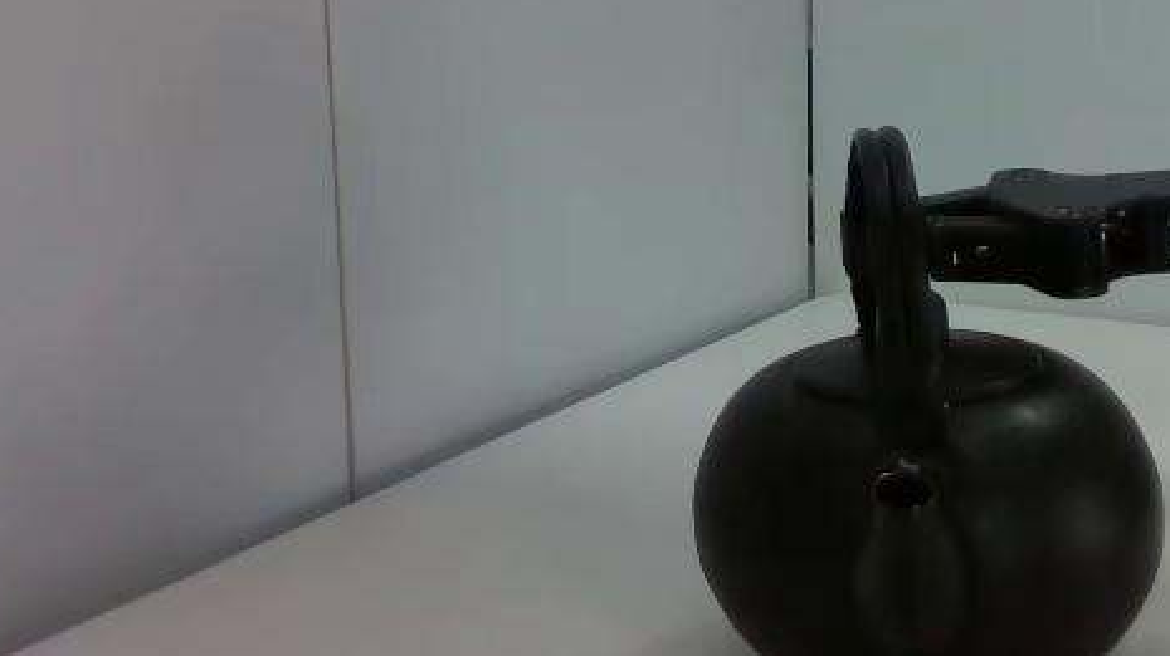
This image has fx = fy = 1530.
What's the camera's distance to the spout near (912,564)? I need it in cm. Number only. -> 38.8
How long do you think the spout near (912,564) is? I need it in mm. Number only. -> 47
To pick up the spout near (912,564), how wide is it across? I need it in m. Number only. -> 0.026
